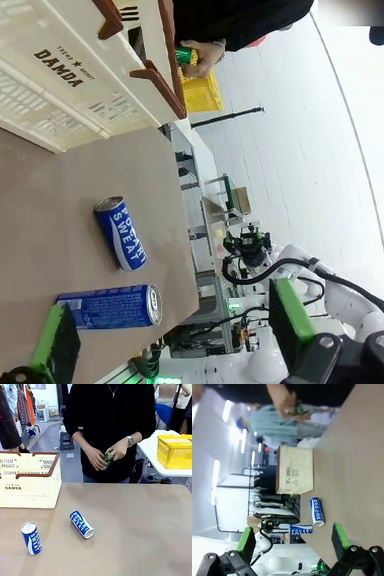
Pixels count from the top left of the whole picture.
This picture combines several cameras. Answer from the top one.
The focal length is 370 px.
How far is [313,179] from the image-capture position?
375.2 cm

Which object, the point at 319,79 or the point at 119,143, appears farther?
the point at 319,79

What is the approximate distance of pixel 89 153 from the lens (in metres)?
0.642

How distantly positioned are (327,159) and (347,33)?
1.478 m

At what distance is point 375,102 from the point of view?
139.33 inches

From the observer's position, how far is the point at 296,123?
12.609ft

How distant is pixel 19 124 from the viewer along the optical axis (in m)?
0.404

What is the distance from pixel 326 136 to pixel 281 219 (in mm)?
1009

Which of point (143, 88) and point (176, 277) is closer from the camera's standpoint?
point (143, 88)

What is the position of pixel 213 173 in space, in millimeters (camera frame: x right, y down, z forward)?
(203, -172, 3485)

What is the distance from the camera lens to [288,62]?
3890mm

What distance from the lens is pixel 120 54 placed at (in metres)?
0.314

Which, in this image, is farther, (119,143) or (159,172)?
(159,172)

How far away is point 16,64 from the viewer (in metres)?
0.291

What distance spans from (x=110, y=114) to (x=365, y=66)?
3948mm

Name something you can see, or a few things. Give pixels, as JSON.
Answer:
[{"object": "green can", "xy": [186, 56]}]

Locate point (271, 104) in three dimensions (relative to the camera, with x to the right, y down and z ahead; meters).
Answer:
(0.886, -0.959, 3.956)

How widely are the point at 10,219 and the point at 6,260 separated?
0.166ft
